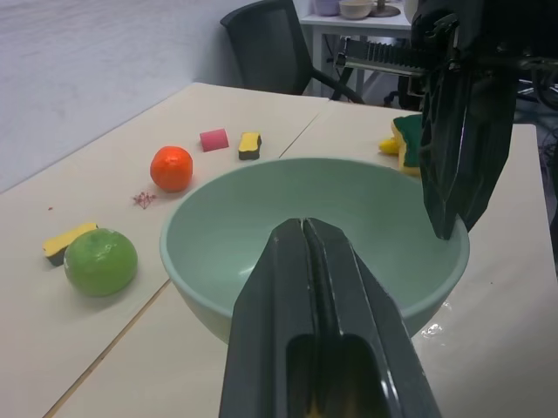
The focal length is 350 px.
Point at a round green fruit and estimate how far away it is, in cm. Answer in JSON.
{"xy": [100, 260], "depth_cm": 33.6}
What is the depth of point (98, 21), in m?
0.665
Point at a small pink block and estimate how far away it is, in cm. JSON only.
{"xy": [213, 138], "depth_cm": 63.4}
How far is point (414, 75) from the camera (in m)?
0.166
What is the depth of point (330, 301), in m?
0.062
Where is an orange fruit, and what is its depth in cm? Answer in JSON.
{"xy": [172, 168], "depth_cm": 49.1}
